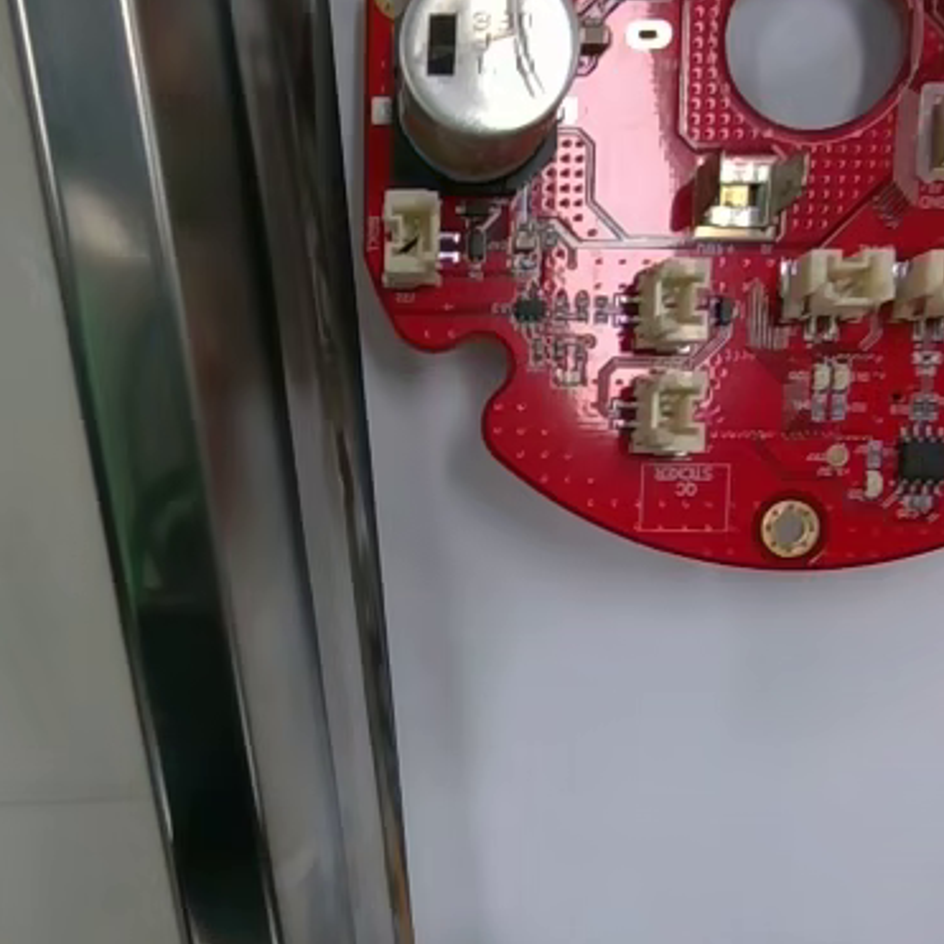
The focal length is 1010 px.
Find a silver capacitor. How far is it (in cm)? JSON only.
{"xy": [482, 64], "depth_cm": 8.7}
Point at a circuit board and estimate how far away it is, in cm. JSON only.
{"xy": [678, 314], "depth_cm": 9.9}
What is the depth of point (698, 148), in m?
0.10
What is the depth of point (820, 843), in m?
0.13
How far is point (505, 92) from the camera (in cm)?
8.7
